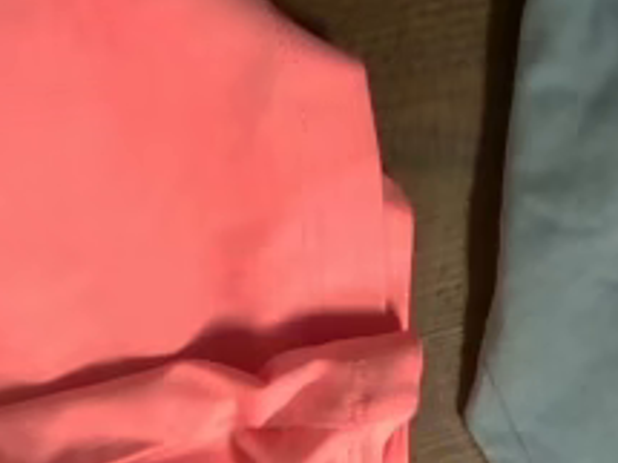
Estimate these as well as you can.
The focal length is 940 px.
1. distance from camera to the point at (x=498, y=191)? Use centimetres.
Estimated at 22.2 centimetres.
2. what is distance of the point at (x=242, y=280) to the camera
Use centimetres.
Depth: 21.9 centimetres.
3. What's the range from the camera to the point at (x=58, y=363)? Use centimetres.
It's roughly 22.3 centimetres from the lens.
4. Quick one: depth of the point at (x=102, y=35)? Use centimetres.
Approximately 20.0 centimetres.
